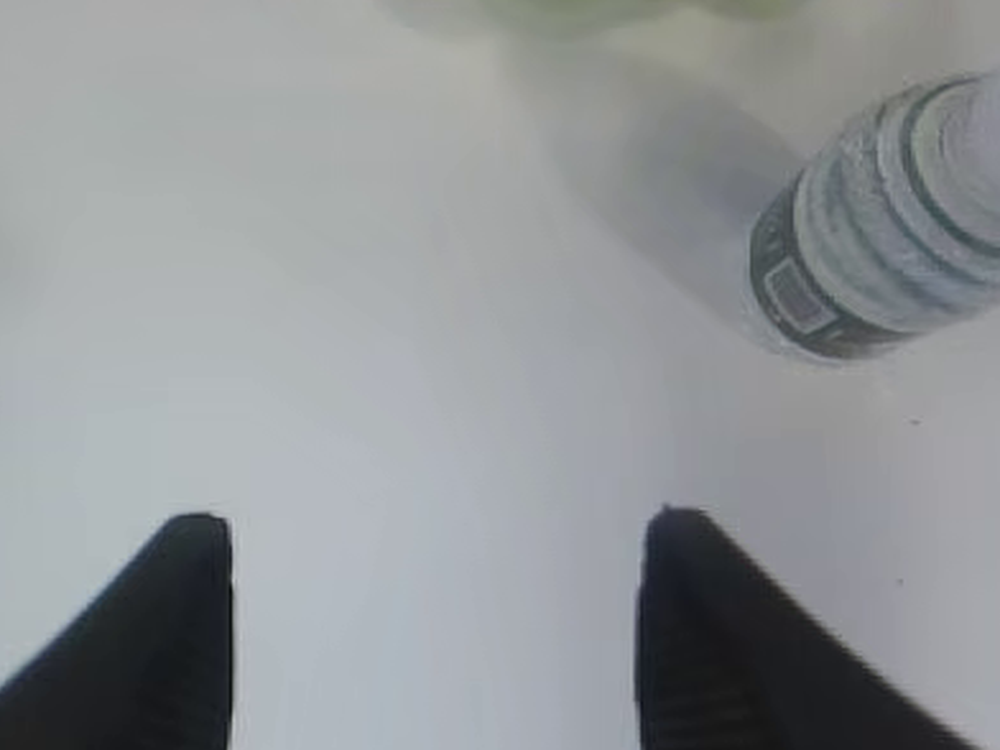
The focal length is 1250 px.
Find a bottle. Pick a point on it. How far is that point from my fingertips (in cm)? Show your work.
Where the fingertips would meet: pixel (436, 602), depth: about 12.0 cm
Bottle: pixel (937, 200), depth: about 28.0 cm
Forward = object depth - fingertip depth = 28.0 - 12.0 = 16.0 cm
Right of the fingertips: about 11.4 cm
Down from the fingertips: about -4.8 cm
Distance = sqrt(forward^2 + right^2 + down^2) = sqrt(16.0^2 + 11.4^2 + (-4.8)^2) = 20.2 cm
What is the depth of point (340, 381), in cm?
42.0
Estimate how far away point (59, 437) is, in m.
0.417
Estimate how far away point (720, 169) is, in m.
0.431
